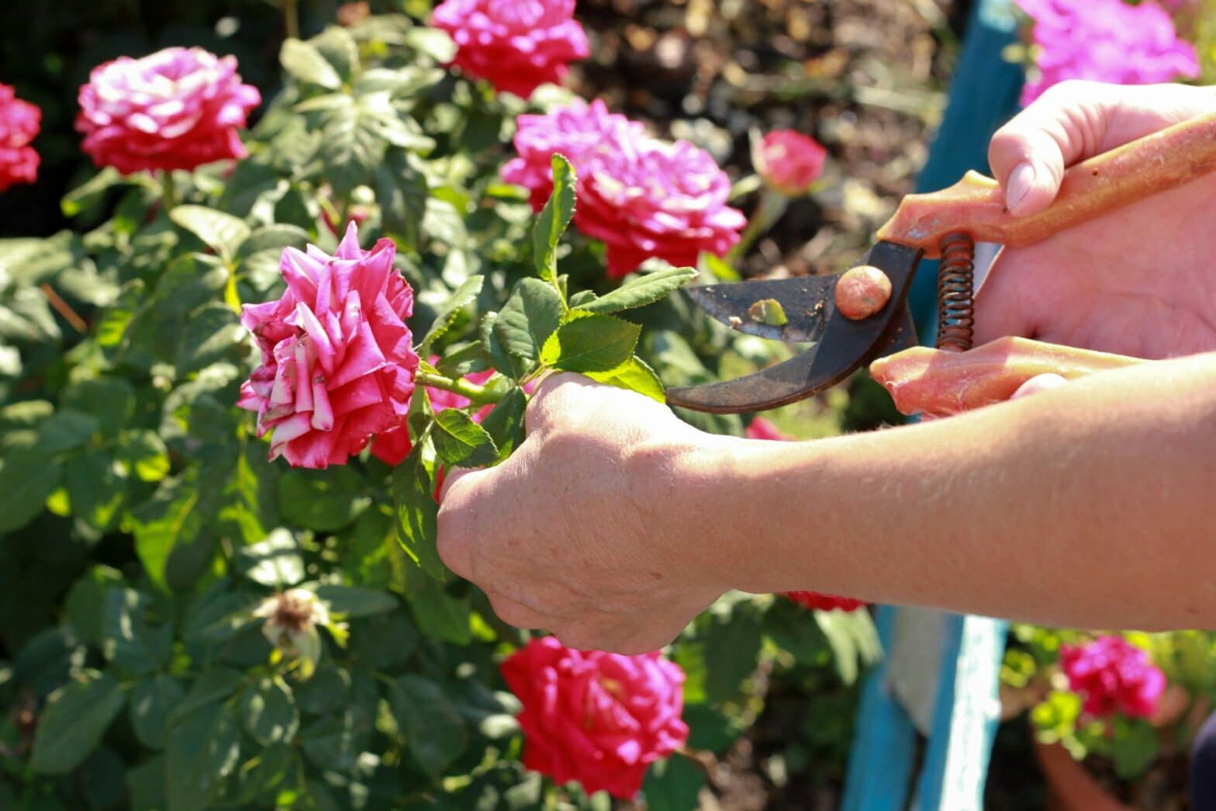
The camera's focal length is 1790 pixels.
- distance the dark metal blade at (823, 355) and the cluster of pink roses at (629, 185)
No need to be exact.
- 120 millimetres
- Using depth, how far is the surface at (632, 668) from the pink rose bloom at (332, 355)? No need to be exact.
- 231 millimetres
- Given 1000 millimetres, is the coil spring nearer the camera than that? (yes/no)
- yes
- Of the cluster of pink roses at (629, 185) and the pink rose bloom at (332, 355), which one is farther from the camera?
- the cluster of pink roses
